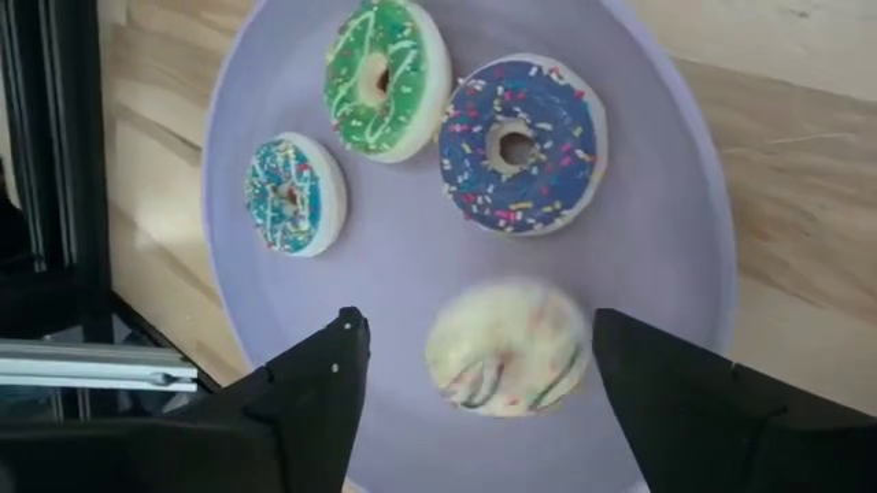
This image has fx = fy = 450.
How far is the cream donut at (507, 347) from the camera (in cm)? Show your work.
Real size ≈ 4.2 cm
Edge pixels: (502, 278), (512, 416)
Size in the image = √((512 − 502)² + (416 − 278)²) = 138 px
Depth = focal length × real size / size in the image = 450 × 4.2 / 138 = 13.7 cm
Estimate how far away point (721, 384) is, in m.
0.07
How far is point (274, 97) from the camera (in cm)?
16.7
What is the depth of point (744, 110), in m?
0.11
